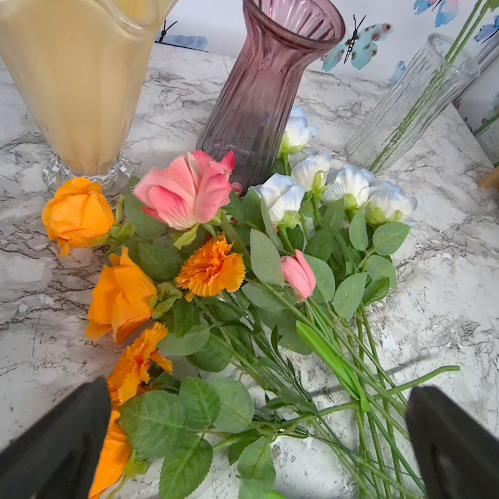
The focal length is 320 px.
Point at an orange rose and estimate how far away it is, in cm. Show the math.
Position in the image: (78, 218)
Edge pixels: (65, 183), (88, 247)
Size in pixels = √((88 - 65)² + (247 - 183)²) = 68 px
Actual size ≈ 6.0 cm
Depth = focal length × actual size / size in pixels = 320 × 6.0 / 68 = 28.2 cm
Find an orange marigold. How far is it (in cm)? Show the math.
Position in the image: (212, 272)
Edge pixels: (189, 291), (239, 253)
Size in pixels = √((239 - 189)² + (291 - 253)²) = 63 px
Actual size ≈ 5.1 cm
Depth = focal length × actual size / size in pixels = 320 × 5.1 / 63 = 25.9 cm
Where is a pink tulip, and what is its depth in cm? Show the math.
Position in the image: (184, 192)
Edge pixels: (176, 158), (206, 222)
Size in pixels = √((206 - 176)² + (222 - 158)²) = 71 px
Actual size ≈ 5.6 cm
Depth = focal length × actual size / size in pixels = 320 × 5.6 / 71 = 25.2 cm
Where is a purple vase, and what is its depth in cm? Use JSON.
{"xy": [267, 61], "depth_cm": 28.8}
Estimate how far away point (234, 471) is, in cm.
28.4
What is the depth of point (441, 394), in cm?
8.8
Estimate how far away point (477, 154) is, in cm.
70.6
